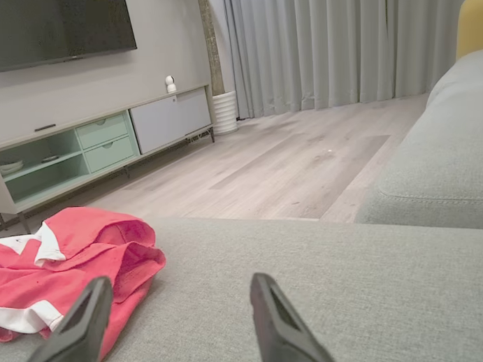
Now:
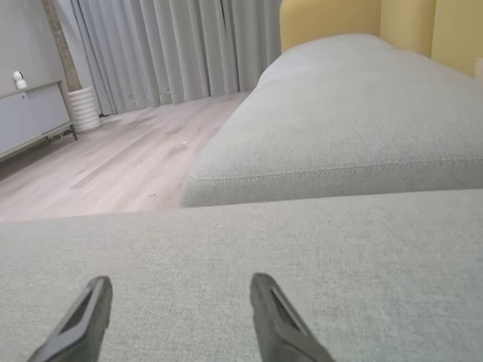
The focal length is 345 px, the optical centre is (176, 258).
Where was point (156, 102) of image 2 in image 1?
[296, 107]
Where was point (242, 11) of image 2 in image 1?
[410, 12]
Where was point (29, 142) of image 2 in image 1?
[172, 142]
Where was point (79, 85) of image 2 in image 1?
[223, 89]
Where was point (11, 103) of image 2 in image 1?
[163, 105]
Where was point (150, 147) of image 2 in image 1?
[291, 153]
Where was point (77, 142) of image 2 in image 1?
[214, 144]
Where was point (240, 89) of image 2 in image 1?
[395, 96]
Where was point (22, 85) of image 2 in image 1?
[172, 89]
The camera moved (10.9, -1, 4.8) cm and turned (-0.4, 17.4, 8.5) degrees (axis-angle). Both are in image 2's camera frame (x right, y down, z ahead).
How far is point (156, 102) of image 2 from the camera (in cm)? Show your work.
Match in image 1: (296, 107)
Lens distortion: small
Corrected for the turn = (296, 107) rotated by (0.4, -17.4, -8.5) degrees = (165, 103)
Disparity in x = 165 − 156 = 9 px, too small to triangulate
Estimated depth ≈ 373.7 cm
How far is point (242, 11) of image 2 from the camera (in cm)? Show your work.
Match in image 1: (410, 12)
Lens distortion: too large to triangulate
Estimated depth ≈ 304.3 cm
